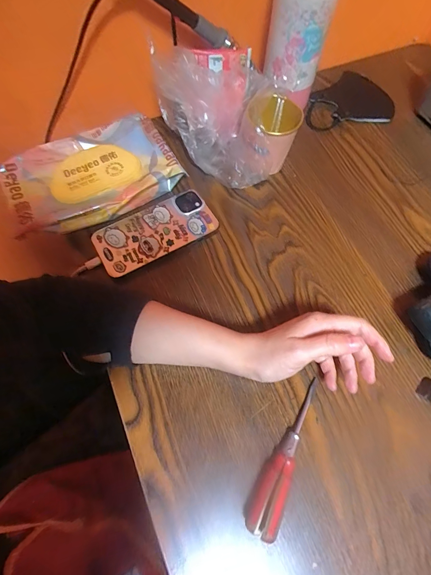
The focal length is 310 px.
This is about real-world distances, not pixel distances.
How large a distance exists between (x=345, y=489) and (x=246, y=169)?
1.202 ft

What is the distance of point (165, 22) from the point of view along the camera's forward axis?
45.1cm

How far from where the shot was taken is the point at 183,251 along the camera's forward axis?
38.6 cm

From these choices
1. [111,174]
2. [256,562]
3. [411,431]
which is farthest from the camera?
[111,174]

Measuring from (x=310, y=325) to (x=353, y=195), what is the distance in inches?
9.47

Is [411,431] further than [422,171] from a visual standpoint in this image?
No

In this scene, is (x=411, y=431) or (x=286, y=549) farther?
(x=411, y=431)

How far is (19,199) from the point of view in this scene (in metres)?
0.369

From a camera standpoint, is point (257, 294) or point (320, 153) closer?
point (257, 294)

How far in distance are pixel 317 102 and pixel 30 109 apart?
0.427 meters

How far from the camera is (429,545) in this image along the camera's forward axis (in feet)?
0.870

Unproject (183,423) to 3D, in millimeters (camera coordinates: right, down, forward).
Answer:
(-31, 133, 302)

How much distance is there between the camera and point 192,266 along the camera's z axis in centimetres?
37.9

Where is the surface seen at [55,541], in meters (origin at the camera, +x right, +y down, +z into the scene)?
(-0.140, 0.223, 0.271)

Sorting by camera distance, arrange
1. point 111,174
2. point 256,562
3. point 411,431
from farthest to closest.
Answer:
point 111,174 > point 411,431 > point 256,562

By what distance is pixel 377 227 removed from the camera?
1.298ft

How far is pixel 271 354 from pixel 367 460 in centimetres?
14.5

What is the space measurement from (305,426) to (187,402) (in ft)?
0.388

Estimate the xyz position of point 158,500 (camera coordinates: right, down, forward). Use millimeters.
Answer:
(-51, 190, 275)

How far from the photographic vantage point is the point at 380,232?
39.2 centimetres

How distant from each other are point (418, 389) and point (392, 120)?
0.404 m

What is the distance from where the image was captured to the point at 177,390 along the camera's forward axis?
12.40 inches

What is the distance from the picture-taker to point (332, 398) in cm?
31.4
